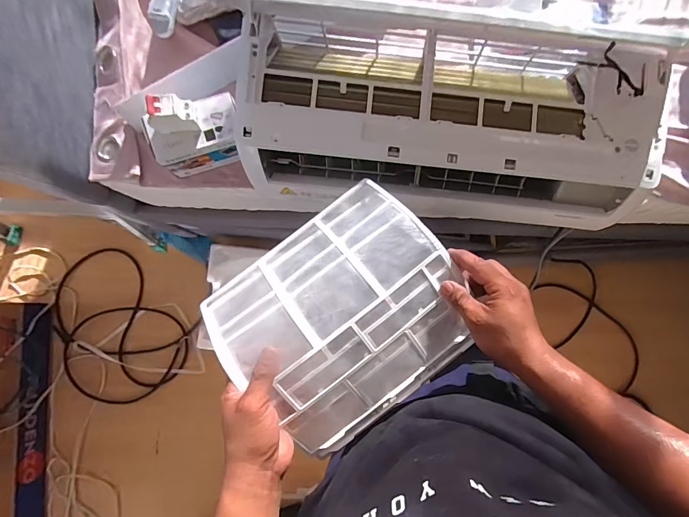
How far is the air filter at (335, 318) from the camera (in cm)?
48.7
